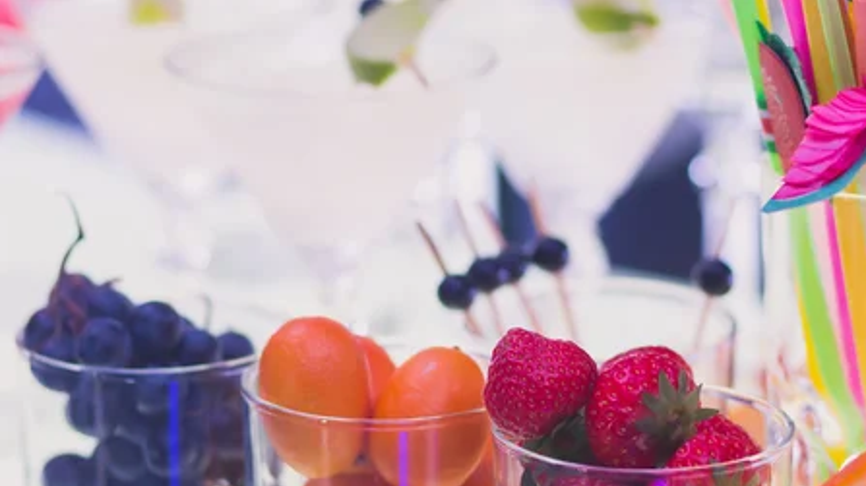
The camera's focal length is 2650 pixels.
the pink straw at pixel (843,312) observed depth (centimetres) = 71.5
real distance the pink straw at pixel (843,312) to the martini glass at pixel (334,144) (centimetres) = 26.0
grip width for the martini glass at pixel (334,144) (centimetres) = 11.0
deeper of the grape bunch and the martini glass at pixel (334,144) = martini glass
